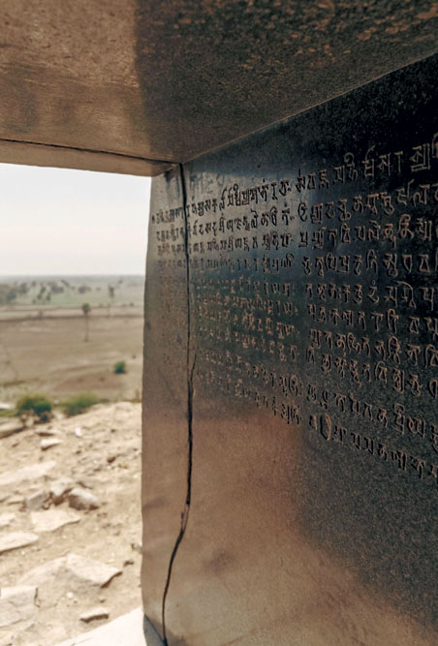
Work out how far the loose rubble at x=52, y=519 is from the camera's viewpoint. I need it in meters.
2.921m.
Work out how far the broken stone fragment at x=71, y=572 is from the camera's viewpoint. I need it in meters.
2.496m.
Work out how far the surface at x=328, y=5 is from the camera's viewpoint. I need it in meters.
1.028m.
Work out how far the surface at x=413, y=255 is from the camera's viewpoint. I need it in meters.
1.176m.
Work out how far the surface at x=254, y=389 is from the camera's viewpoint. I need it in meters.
1.526m.
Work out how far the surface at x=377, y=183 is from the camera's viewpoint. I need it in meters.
1.222m.
